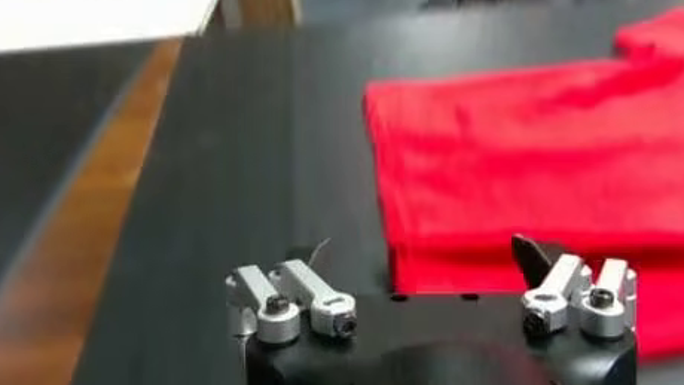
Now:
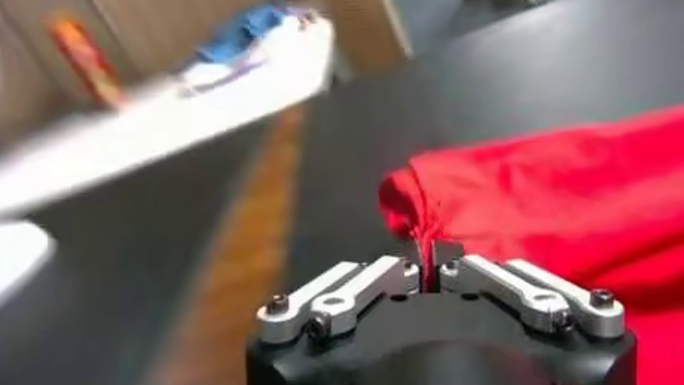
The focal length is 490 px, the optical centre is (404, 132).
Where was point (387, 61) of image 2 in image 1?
[274, 7]
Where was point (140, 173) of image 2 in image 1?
[0, 64]
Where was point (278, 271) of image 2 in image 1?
[141, 187]
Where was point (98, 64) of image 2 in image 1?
out of view
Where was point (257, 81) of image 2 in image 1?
out of view
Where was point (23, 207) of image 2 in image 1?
out of view
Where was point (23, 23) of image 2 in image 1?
out of view
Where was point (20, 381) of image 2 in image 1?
out of view
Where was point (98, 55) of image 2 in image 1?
out of view
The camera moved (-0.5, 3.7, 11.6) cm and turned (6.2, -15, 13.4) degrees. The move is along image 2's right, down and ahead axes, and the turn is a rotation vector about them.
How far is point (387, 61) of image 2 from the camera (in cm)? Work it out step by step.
In image 1: (274, 7)
Lens distortion: small
Without the rotation = (274, 7) rotated by (-6.2, 15, -13.4) degrees = (388, 83)
Parallax in y = 83 - 61 = 22 px
Pixels from centre = 83 - 132 = -49 px
Depth = (focal length * move down - pixels from centre * move ahead) / parallax = (490 * 3.7 - (-49) * 11.6) / 22 = (1813 - (-568.4)) / 22 = 2381.4 / 22 = 108.2 cm
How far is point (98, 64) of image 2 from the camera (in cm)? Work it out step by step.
In image 1: out of view, so can't triangulate
Estimated depth ≈ 113.2 cm
